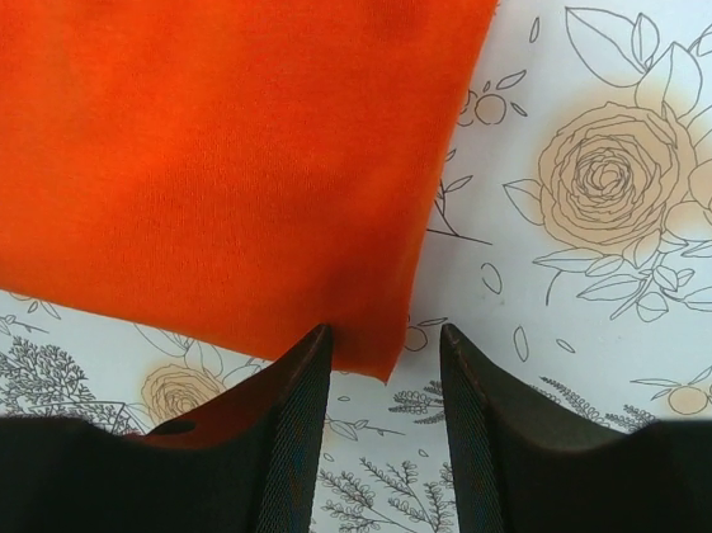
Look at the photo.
Q: Relative to the hand, does the orange fabric at (x=215, y=138) fall on the left or right?
A: left
Q: Along the approach direction, how far is the orange fabric at (x=215, y=138) past the fingertips?
A: around 1.5 inches
